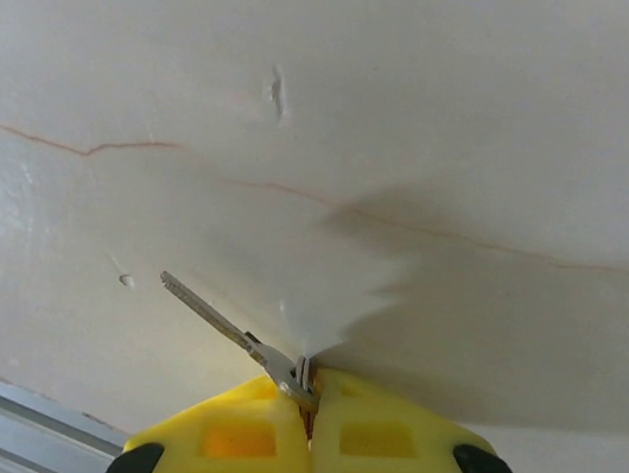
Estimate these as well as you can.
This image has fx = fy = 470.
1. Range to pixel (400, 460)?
Estimated at 0.061 meters.
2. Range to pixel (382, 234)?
Estimated at 0.072 meters.
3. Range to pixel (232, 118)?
Estimated at 0.067 meters.
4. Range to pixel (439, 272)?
Estimated at 0.074 meters.
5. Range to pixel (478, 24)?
Estimated at 0.054 meters.
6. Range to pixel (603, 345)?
Estimated at 0.074 meters.
